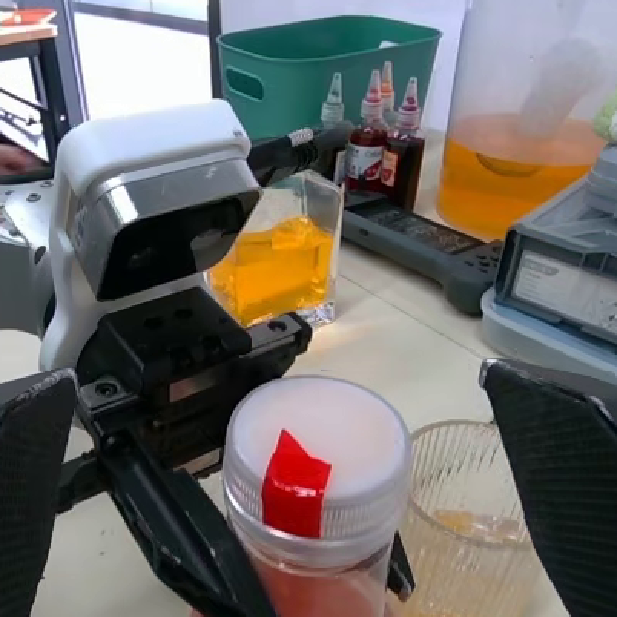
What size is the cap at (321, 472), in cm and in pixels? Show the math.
True size ≈ 3.9 cm
Edge pixels: (224, 461), (407, 482)
Size in pixels = √((407 − 224)² + (482 − 461)²) = 184 px
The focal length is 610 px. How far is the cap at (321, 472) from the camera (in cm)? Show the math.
Depth = focal length × true size ÷ size in pixels = 610 × 3.9 ÷ 184 = 12.9 cm
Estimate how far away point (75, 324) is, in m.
0.193
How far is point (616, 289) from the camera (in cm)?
39.0
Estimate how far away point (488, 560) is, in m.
0.218
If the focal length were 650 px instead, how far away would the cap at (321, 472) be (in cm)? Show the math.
Depth = focal length × true size ÷ size in pixels = 650 × 3.9 ÷ 184 = 13.8 cm
